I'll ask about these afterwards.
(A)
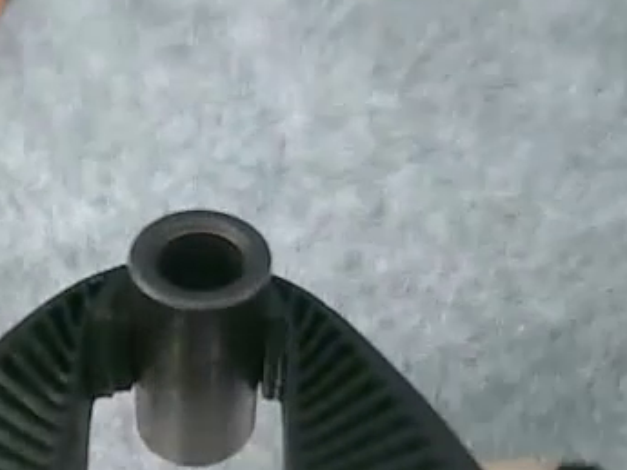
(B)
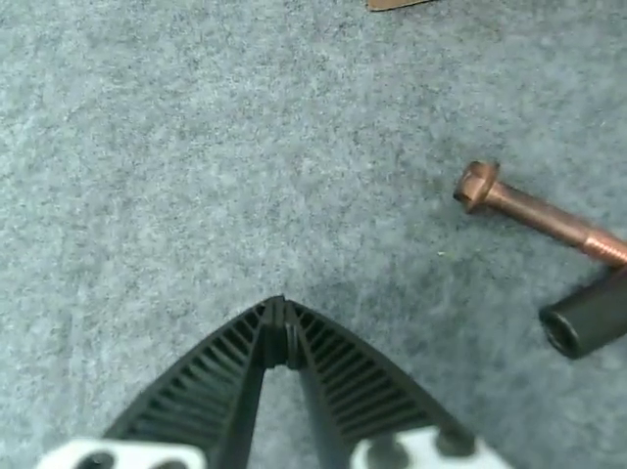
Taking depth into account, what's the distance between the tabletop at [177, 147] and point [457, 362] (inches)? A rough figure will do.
5
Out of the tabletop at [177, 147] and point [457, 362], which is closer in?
point [457, 362]
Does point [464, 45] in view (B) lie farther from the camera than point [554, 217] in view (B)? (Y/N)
Y.
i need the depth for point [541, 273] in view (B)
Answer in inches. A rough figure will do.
6
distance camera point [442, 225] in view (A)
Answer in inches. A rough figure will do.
9
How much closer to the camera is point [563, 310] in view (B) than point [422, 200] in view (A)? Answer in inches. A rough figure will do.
4
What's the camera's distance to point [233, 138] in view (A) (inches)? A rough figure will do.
9
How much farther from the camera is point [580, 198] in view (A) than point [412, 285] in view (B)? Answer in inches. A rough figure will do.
3
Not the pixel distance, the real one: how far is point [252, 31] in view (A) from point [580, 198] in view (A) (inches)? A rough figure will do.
4
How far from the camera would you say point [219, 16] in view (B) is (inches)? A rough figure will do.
8
